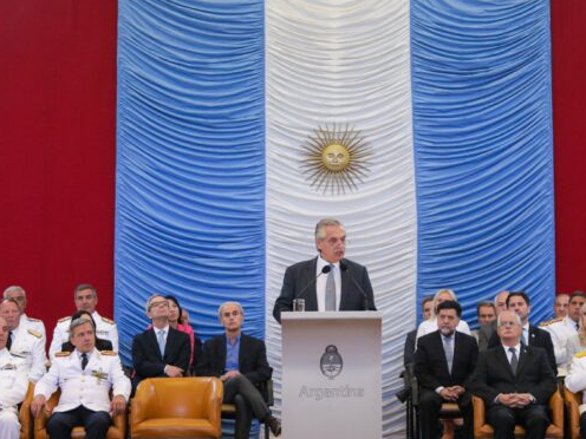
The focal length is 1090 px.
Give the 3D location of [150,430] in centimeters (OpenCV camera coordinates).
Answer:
(-87, 130, 673)

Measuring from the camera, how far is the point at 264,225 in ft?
30.1

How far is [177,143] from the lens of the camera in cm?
933

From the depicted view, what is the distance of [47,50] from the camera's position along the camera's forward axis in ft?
31.3

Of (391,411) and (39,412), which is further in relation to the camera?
(391,411)

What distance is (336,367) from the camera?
16.9 ft

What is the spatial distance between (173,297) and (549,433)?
298 centimetres

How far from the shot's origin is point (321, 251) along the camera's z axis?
532 centimetres

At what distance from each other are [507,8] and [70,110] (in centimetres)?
390

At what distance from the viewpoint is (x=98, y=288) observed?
9298 mm

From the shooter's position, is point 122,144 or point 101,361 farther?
point 122,144

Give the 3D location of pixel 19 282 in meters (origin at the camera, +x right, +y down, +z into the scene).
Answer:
(-2.32, 0.54, 9.32)

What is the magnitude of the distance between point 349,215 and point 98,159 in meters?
2.23

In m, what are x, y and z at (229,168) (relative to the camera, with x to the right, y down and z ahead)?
(-0.54, -0.44, 9.31)

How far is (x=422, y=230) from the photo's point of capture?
918cm

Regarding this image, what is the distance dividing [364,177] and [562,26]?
7.43 ft

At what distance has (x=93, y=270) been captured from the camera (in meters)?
9.35

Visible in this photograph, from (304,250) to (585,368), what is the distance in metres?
2.99

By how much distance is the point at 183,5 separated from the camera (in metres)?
9.43

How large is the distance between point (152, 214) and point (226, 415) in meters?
2.40

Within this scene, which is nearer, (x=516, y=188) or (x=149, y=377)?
(x=149, y=377)
